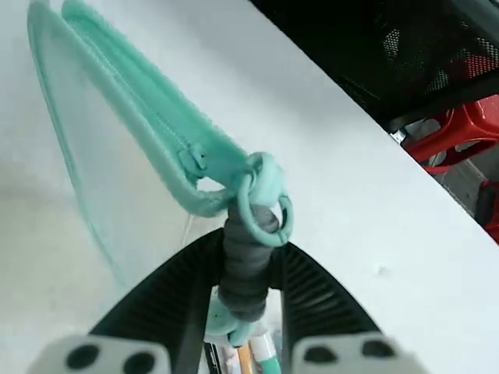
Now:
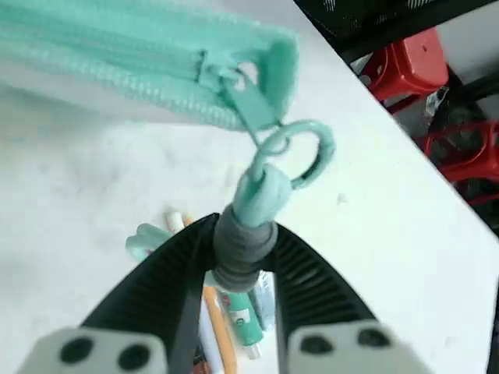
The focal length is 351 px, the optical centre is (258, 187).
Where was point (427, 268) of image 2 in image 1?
[468, 319]
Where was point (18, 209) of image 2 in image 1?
[94, 272]
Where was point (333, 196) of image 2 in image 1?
[368, 248]
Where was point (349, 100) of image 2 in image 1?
[387, 151]
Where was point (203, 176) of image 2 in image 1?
hidden
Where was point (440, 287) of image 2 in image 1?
[482, 339]
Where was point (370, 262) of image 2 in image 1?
[406, 314]
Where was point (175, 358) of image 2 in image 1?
on the gripper
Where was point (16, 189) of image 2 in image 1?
[93, 255]
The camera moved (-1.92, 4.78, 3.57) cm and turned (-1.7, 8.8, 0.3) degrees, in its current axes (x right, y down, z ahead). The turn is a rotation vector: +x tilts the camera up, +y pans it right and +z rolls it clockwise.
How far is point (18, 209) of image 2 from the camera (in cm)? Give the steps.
Match in image 1: (94, 272)
Lens distortion: small
Corrected for the turn = (94, 272) rotated by (1.7, -8.8, -0.3) degrees = (25, 269)
Shift in y = 269 - 209 = 60 px
Pixels from centre = 269 - 187 = 82 px
Depth = (focal length × move down - pixels from centre × move ahead) / shift = (351 × 4.78 - 82 × 3.57) / 60 = (1677.78 - 292.74) / 60 = 1385.04 / 60 = 23.1 cm
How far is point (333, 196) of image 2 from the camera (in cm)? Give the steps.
Match in image 1: (368, 248)
Lens distortion: small
Corrected for the turn = (368, 248) rotated by (1.7, -8.8, -0.3) degrees = (311, 235)
Shift in y = 235 - 196 = 39 px
Pixels from centre = 235 - 187 = 48 px
Depth = (focal length × move down - pixels from centre × move ahead) / shift = (351 × 4.78 - 48 × 3.57) / 39 = (1677.78 - 171.36) / 39 = 1506.42 / 39 = 38.6 cm
